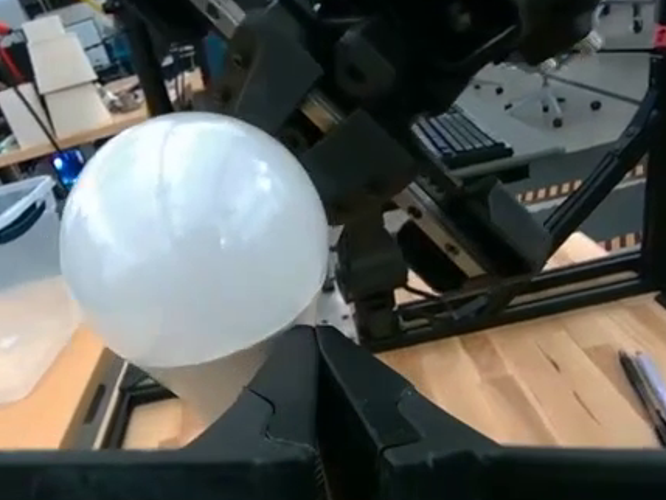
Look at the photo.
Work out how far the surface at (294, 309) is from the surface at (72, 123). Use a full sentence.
The surface at (72, 123) lies at a distance from the surface at (294, 309) of about 243.6 cm.
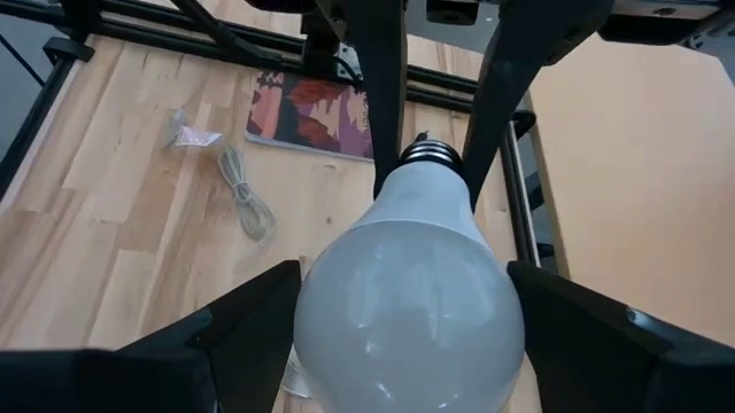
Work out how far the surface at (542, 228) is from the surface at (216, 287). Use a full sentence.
The surface at (216, 287) lies at a distance from the surface at (542, 228) of about 55.1 cm.
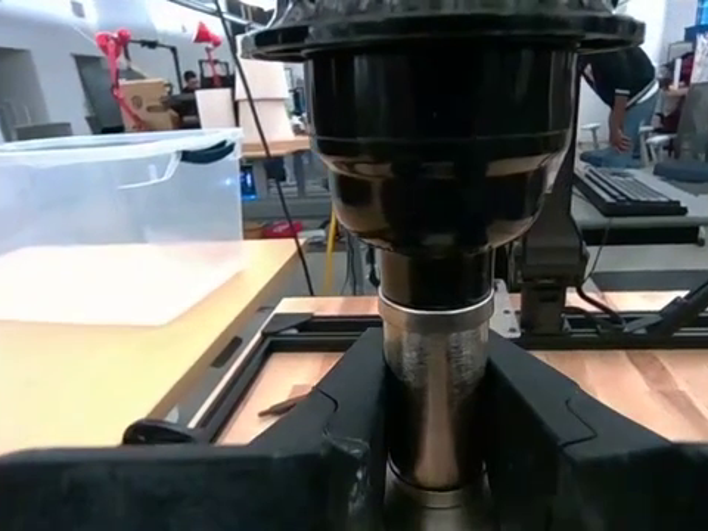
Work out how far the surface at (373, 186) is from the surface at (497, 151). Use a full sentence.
The surface at (497, 151) lies at a distance from the surface at (373, 186) of about 1.8 cm.
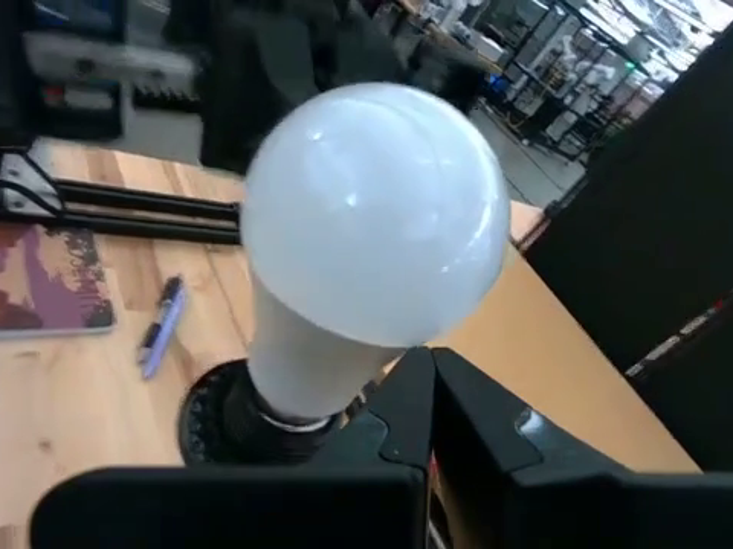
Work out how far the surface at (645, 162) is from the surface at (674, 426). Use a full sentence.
The surface at (674, 426) lies at a distance from the surface at (645, 162) of about 62.6 cm.
